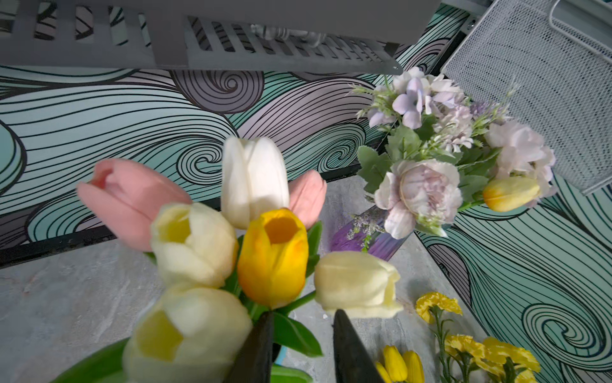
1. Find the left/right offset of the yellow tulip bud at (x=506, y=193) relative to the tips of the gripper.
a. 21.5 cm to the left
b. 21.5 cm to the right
b
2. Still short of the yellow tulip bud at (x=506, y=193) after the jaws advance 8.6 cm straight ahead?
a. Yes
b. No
a
